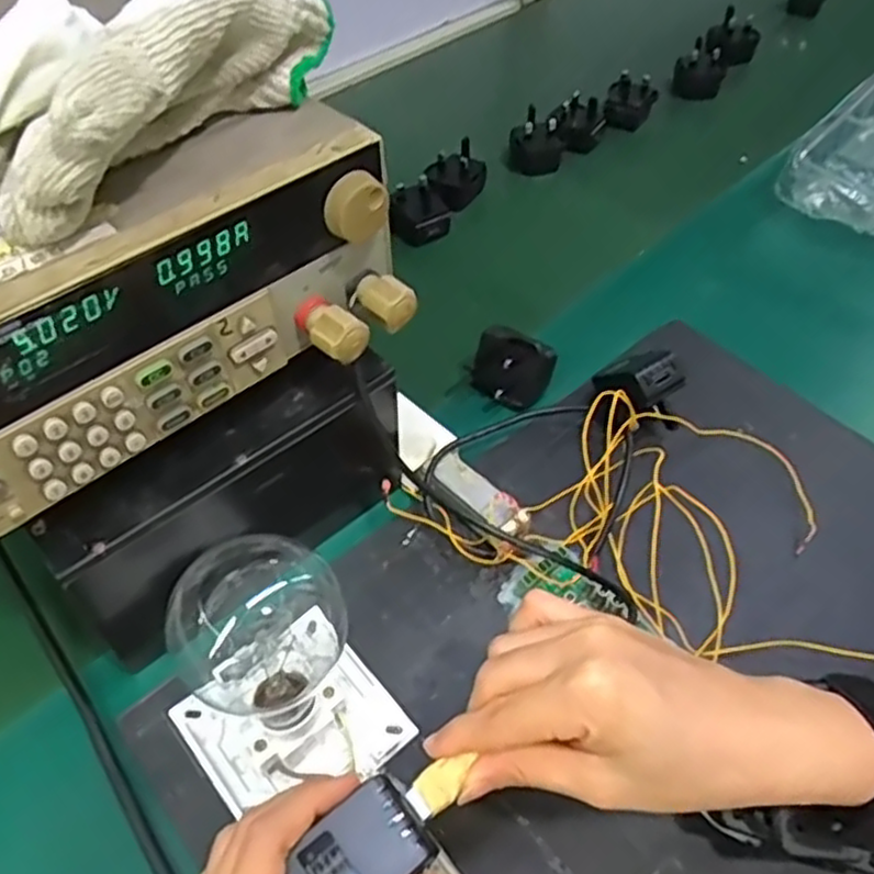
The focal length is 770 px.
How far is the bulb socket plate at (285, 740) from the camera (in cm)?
36.5
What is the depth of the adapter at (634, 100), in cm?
75.5
